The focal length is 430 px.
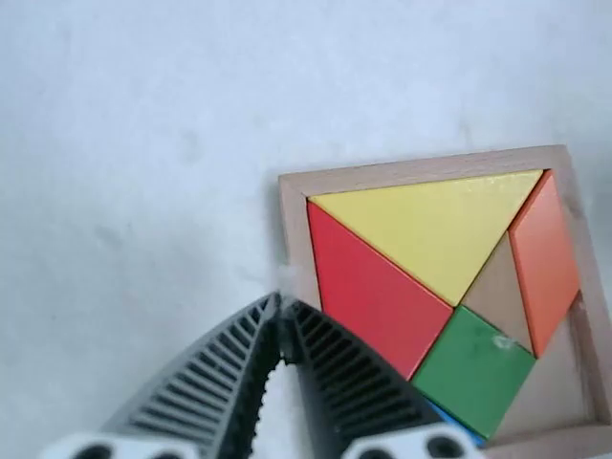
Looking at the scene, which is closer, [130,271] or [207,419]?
[207,419]

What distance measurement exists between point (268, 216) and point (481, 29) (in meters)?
0.12

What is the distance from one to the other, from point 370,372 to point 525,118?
14.2 centimetres

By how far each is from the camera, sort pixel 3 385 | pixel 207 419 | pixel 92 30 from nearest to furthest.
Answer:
pixel 207 419 < pixel 3 385 < pixel 92 30

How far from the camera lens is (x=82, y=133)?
165 mm

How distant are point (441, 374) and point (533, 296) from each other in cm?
4.5

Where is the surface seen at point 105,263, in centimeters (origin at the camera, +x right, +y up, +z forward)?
(-7.3, -1.2, 15.8)

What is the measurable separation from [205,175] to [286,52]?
0.06 meters

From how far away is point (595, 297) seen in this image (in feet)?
0.54

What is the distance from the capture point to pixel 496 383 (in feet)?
0.50

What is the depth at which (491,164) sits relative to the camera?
167 millimetres

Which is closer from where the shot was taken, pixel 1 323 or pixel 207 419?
pixel 207 419

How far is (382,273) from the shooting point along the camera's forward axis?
0.16 meters

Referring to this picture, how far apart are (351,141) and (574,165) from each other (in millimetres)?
95

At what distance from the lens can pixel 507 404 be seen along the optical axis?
15.3cm

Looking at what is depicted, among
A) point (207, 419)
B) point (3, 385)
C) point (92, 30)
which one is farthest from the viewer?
point (92, 30)

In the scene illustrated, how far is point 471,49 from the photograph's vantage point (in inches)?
7.33

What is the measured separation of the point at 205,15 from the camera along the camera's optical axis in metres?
0.18

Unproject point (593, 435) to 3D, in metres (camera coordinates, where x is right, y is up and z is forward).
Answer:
(0.105, -0.075, 0.157)

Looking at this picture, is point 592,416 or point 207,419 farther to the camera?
point 592,416

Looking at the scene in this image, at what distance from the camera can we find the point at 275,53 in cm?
17.7

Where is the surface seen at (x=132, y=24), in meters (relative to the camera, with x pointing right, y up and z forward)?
(-0.069, 0.082, 0.173)

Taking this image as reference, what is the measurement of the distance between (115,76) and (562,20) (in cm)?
19.4
